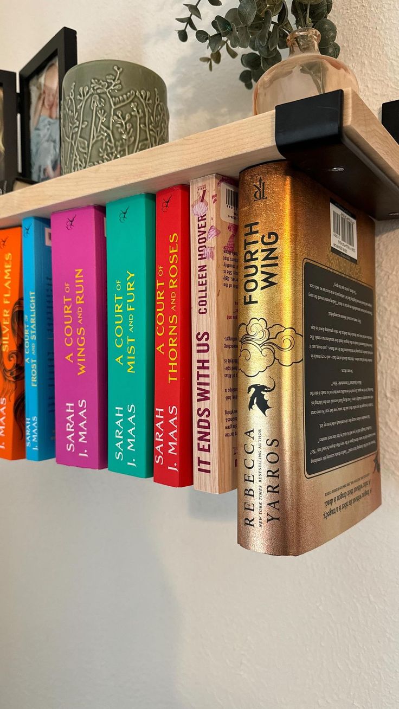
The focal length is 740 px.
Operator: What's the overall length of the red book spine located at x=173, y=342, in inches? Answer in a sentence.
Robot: Judging from the image, the red book spine located at x=173, y=342 is about 9 inches long.
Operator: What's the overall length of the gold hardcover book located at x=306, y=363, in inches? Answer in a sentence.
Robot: Judging from the image, the gold hardcover book located at x=306, y=363 is about 10 inches long.
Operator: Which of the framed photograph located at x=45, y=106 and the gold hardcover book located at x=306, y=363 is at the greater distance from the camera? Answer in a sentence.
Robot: Comparing the gold hardcover book located at x=306, y=363 and the framed photograph located at x=45, y=106, the more distant object is the framed photograph.
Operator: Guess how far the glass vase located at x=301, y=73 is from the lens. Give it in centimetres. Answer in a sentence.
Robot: In camera coordinates, the glass vase located at x=301, y=73 has a depth of 50 centimetres.
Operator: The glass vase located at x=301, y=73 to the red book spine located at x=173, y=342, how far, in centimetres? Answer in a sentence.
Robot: The direct distance between the glass vase located at x=301, y=73 and the red book spine located at x=173, y=342 works out to 21 centimetres.
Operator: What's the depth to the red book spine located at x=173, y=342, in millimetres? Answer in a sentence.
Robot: The depth of the red book spine located at x=173, y=342 is 535 millimetres.
